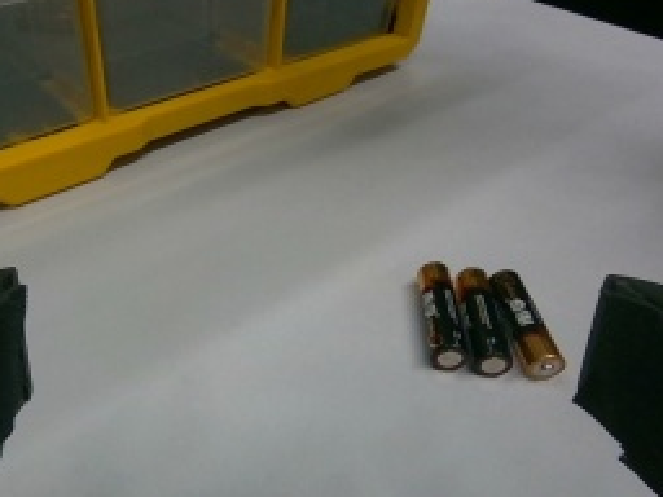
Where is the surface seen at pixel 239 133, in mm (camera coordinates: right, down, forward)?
(-57, -70, 342)

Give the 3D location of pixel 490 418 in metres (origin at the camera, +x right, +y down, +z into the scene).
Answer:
(0.057, 0.061, 0.210)

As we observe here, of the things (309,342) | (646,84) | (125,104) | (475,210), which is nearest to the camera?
(309,342)

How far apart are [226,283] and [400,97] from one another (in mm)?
228

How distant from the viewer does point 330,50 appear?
39.4cm

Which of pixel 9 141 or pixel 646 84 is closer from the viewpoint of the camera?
pixel 9 141

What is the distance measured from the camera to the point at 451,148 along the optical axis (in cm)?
36.1

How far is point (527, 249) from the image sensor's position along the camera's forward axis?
29.2 centimetres

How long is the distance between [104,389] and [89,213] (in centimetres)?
10.6

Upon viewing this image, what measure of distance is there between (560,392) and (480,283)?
0.05 m

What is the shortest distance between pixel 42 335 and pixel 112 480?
0.07 metres

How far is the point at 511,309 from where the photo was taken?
0.780 ft

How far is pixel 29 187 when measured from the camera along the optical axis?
259 millimetres

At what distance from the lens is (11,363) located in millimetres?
79

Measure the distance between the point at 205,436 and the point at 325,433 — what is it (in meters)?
0.04

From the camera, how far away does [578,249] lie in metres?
0.30

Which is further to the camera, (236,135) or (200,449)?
(236,135)

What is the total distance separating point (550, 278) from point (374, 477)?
142 mm

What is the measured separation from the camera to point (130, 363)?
0.20 metres

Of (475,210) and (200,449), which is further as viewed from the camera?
(475,210)

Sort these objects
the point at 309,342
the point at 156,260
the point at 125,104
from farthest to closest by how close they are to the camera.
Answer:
the point at 125,104 > the point at 156,260 > the point at 309,342

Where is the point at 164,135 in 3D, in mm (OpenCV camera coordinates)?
(-100, -67, 328)

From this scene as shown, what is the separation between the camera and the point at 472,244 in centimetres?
28.9
